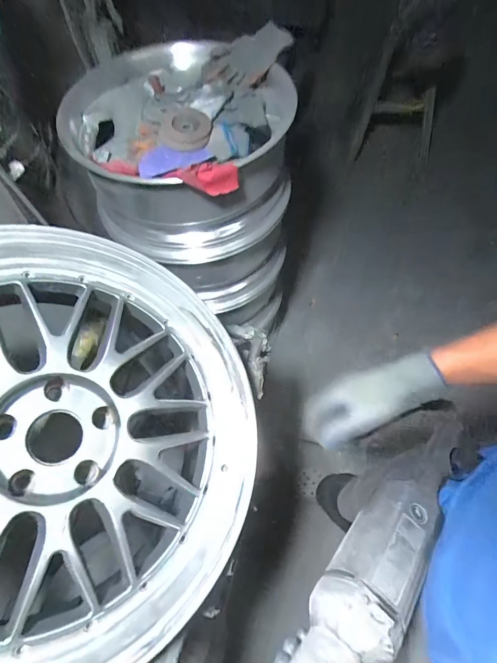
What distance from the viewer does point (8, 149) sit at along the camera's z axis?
2.454 ft

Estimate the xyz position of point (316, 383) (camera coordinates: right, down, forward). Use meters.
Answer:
(0.282, 0.217, 1.531)

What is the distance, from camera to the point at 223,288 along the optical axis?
0.982 metres

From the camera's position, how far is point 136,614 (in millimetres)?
429

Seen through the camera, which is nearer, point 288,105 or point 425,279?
point 288,105

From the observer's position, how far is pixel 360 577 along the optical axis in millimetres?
395

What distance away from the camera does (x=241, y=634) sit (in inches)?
42.38

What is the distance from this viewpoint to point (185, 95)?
74.9cm

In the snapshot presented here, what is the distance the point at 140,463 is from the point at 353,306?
1210mm

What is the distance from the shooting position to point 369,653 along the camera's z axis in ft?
1.225

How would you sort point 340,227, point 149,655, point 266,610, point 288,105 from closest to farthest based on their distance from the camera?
point 149,655 → point 288,105 → point 266,610 → point 340,227

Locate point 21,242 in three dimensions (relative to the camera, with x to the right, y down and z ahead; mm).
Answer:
(-286, -112, 464)

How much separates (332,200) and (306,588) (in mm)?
1351

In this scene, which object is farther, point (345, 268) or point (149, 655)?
point (345, 268)

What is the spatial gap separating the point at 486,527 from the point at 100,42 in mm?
1213

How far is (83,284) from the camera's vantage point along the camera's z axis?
50.3 centimetres

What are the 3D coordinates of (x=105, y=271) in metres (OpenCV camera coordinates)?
(-0.202, -0.085, 0.522)

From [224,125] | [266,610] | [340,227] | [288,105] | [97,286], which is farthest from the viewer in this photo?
[340,227]

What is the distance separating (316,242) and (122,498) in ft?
3.868

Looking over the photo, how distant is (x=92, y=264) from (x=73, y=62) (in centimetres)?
75.0

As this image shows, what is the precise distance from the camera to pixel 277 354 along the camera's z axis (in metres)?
1.501

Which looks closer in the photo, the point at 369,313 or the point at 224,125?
the point at 224,125

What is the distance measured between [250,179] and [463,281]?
1178mm
